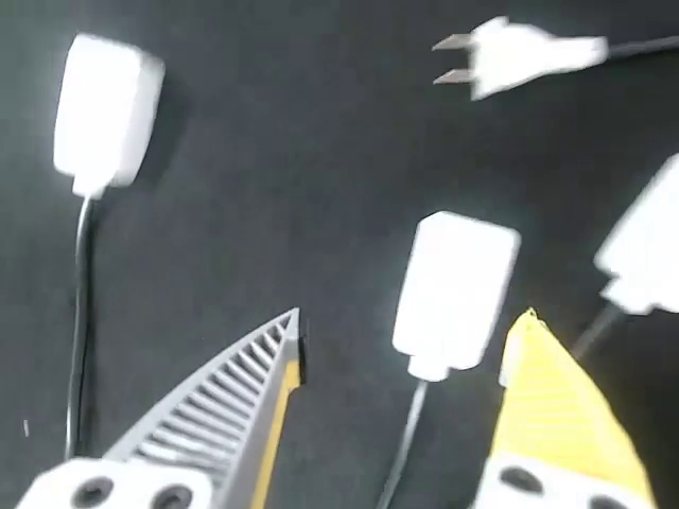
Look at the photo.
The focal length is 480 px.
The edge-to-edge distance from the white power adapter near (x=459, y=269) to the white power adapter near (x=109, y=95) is 4.7 inches.
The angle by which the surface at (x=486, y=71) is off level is 19°.
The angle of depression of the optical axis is 81°.
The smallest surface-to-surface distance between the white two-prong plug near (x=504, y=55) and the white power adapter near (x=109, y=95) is 4.4 inches.
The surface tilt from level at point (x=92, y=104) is 5°.
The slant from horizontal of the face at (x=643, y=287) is 35°.
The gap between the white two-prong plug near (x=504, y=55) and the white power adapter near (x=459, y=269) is 1.8 inches.
